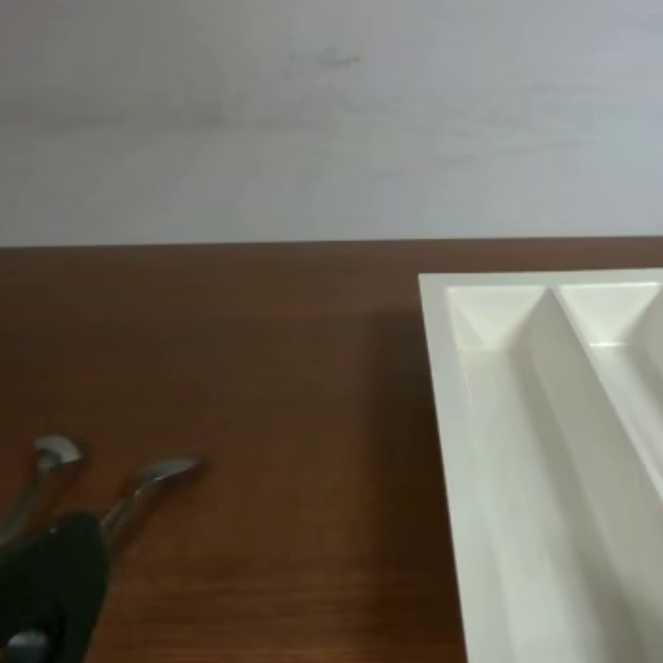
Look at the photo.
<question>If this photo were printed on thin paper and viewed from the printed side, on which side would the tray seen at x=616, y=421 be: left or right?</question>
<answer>right</answer>
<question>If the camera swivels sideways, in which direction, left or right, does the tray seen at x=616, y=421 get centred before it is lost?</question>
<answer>right</answer>
